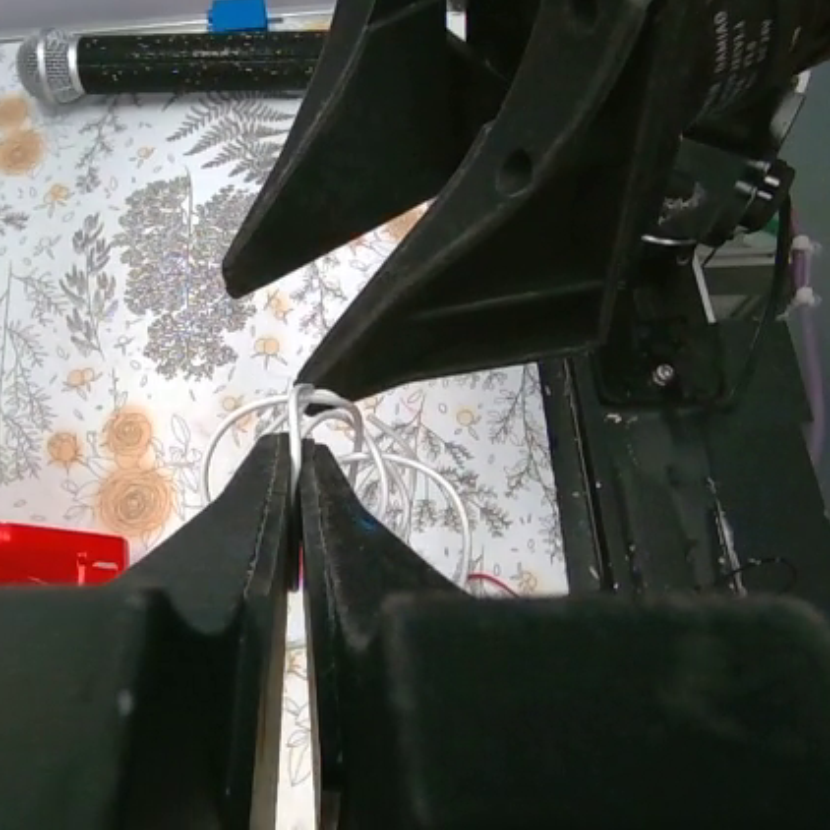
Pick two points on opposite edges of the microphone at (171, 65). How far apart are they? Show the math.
Physical size: about 3.9 cm
Opposite edges: (171, 34), (171, 91)
Size in the image = 91 - 34 = 57 px
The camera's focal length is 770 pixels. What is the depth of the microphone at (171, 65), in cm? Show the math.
Depth = focal length * physical size / size in the image = 770 * 3.9 / 57 = 52.7 cm
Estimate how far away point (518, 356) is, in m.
0.204
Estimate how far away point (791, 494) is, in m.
0.411
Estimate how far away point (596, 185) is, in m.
0.169
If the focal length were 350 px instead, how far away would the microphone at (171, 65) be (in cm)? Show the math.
Depth = focal length * physical size / size in the image = 350 * 3.9 / 57 = 23.9 cm
